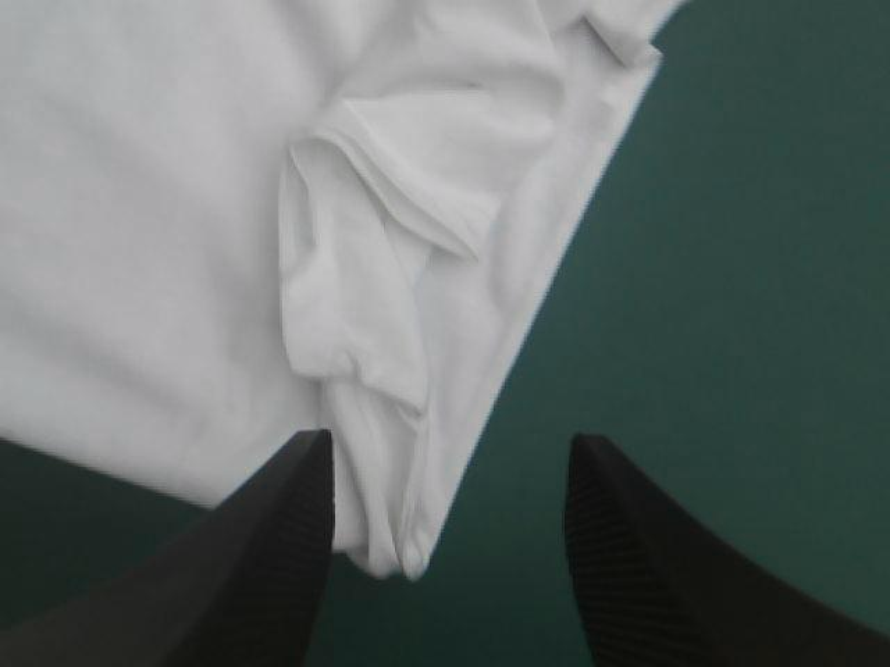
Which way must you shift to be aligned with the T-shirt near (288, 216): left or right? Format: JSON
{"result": "left"}
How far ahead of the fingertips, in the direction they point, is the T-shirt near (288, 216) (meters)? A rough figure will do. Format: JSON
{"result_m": 0.17}
